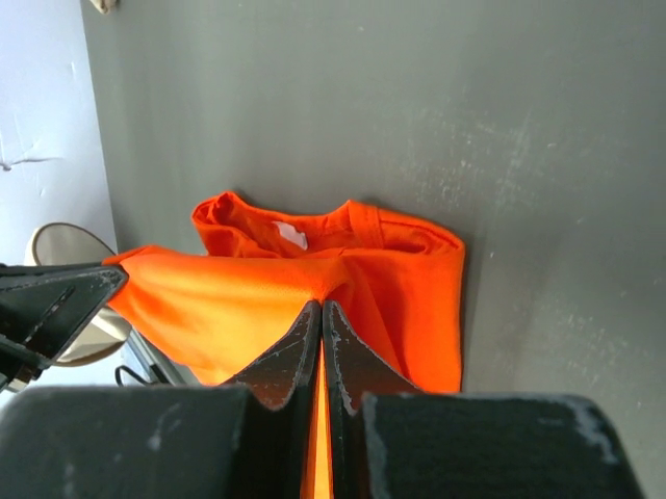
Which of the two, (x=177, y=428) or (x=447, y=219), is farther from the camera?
(x=447, y=219)

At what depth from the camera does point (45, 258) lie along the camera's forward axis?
51.8cm

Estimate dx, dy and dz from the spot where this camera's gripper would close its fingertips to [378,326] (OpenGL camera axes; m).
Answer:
(0.024, -0.012, -0.031)

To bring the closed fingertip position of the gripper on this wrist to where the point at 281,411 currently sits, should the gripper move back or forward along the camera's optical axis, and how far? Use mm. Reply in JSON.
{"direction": "back", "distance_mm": 107}

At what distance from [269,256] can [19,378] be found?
191 millimetres

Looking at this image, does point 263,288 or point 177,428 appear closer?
point 177,428

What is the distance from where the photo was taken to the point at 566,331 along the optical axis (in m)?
0.149

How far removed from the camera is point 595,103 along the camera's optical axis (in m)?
0.126

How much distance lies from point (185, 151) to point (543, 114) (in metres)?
0.306

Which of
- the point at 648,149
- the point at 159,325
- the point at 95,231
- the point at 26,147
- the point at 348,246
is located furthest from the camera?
the point at 95,231

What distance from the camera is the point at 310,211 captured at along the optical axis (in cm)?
24.8

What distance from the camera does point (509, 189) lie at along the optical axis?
0.153 meters

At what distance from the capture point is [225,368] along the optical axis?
0.240m

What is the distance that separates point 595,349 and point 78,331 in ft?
1.049

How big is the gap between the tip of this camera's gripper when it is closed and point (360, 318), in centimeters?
3.1

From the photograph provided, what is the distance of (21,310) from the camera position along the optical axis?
0.281 meters

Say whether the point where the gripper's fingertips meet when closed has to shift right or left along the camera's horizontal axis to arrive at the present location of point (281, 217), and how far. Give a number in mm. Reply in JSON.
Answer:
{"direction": "left", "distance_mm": 29}

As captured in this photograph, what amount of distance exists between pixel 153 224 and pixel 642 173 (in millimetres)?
470

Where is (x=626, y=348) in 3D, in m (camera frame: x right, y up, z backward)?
(0.099, -0.032, -0.136)

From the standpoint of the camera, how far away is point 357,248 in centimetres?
20.0

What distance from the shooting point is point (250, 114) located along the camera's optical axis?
10.71 inches

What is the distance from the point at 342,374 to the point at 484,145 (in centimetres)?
11.5

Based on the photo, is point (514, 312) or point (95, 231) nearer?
point (514, 312)

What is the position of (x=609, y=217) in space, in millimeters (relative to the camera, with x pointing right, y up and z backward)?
(89, 11, -131)

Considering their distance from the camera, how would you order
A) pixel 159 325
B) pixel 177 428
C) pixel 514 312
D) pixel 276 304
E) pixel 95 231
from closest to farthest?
1. pixel 177 428
2. pixel 514 312
3. pixel 276 304
4. pixel 159 325
5. pixel 95 231

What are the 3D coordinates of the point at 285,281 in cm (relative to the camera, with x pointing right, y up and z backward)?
(-2.1, -1.3, -18.1)

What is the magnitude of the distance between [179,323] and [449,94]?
0.209m
